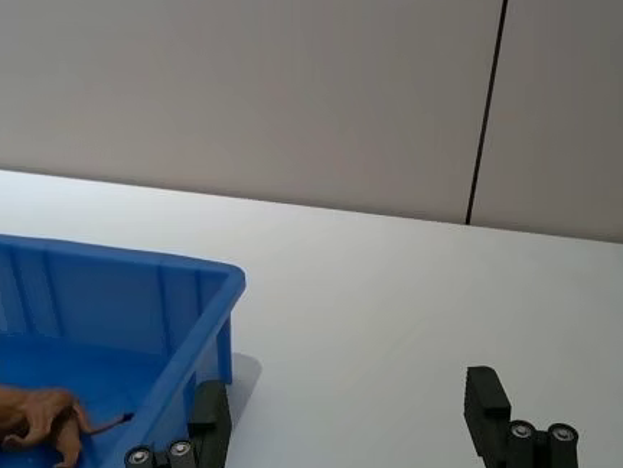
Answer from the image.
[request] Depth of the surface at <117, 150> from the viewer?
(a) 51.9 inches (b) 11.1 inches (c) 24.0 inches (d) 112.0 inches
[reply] (c)
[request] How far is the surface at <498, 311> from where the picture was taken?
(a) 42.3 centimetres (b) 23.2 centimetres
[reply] (a)
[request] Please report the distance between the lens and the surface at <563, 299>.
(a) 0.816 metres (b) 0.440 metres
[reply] (b)
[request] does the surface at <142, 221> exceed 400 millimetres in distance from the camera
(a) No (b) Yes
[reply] (b)
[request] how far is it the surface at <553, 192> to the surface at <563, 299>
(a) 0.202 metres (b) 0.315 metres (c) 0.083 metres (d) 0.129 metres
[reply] (d)
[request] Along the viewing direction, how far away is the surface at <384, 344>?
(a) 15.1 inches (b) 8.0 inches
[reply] (a)
